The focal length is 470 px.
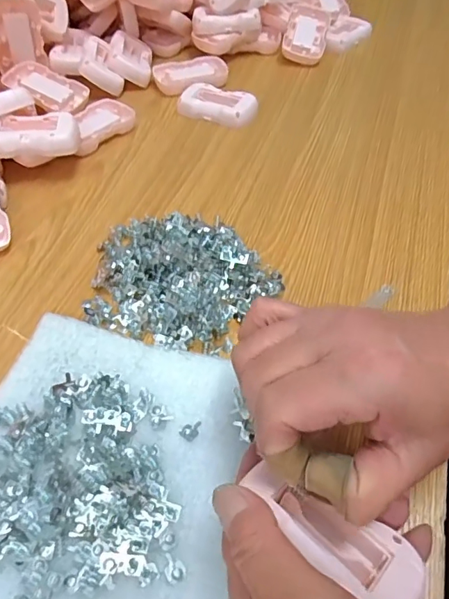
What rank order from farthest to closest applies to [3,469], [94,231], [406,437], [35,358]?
[94,231] > [35,358] > [3,469] > [406,437]

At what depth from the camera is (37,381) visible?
1.009 feet

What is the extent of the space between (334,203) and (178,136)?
0.658 ft

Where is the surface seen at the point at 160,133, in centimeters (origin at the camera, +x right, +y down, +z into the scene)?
(-7.2, -18.5, 52.4)

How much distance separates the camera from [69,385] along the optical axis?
0.297 meters

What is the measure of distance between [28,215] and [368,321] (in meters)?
0.339

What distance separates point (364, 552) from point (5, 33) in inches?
23.81

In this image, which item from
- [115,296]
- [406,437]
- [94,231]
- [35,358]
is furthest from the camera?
[94,231]

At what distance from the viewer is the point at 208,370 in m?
0.312

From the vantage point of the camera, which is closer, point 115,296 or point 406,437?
point 406,437

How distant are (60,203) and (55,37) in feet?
0.897

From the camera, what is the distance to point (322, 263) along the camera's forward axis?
0.385 meters

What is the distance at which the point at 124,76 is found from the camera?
0.566m

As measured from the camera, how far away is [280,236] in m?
0.409

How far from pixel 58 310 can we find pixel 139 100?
0.322m

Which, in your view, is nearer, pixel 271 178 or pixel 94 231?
pixel 94 231

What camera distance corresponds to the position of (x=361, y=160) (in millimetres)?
471

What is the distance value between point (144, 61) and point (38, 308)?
38.9 cm

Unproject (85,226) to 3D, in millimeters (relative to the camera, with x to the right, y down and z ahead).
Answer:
(-123, -65, 418)

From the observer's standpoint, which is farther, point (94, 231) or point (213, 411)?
point (94, 231)

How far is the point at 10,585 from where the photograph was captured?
0.235 meters

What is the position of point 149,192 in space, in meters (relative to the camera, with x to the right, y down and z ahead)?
(-0.072, -0.104, 0.456)

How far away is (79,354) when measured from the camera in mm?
319
